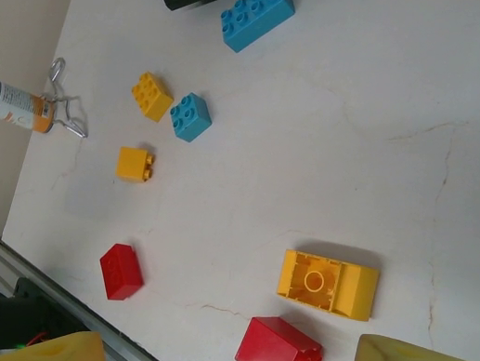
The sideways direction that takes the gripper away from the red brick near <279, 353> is left.
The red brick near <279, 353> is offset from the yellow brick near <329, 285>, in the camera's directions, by 0.03m left, 0.04m down and 0.00m back.
